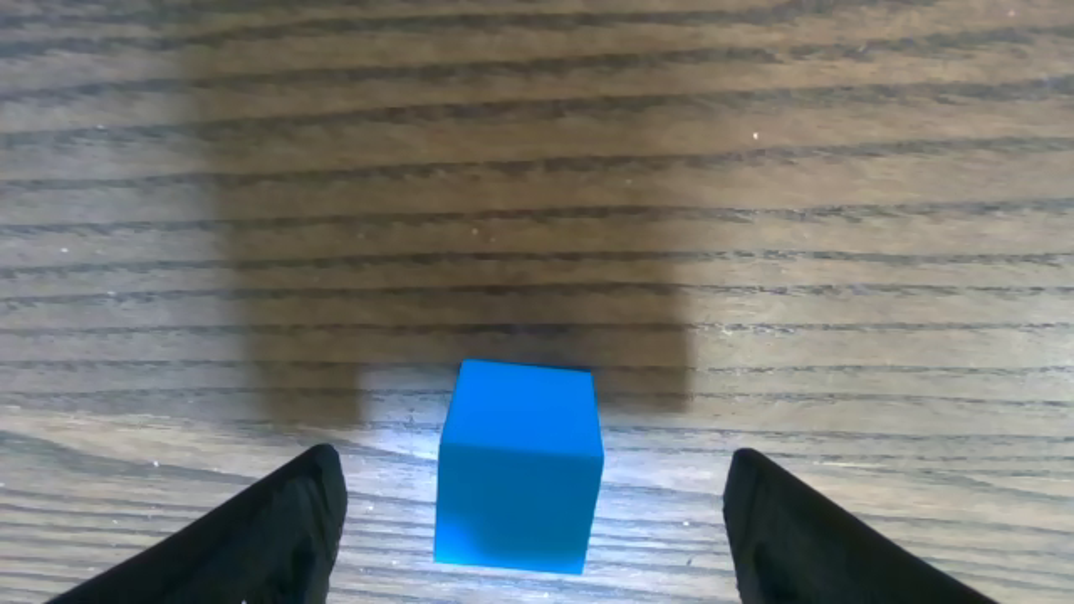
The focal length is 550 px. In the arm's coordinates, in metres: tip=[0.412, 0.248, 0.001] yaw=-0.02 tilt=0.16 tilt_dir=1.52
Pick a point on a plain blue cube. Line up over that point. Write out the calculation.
Plain blue cube: at (521, 470)
Spot straight below the gripper: (536, 476)
Offset right in the picture ~ -0.002 m
Offset up in the picture ~ 0.008 m
Picture right, in the arm's axes = (cos(yaw), sin(yaw)) = (cos(-0.02), sin(-0.02)) = (1.000, -0.020)
Picture up, in the arm's axes = (-sin(yaw), cos(yaw)) = (0.020, 1.000)
Move = offset right * picture right + offset up * picture up = -0.002 * (1.000, -0.020) + 0.008 * (0.020, 1.000) = (-0.002, 0.008) m
Goal = tip + move = (0.412, 0.248) + (-0.002, 0.008) = (0.410, 0.256) m
Distance to move = sqrt((-0.002)**2 + 0.008**2) = 0.008 m
Lined up already (within 0.02 m)? 0.008 < 0.02, so yes
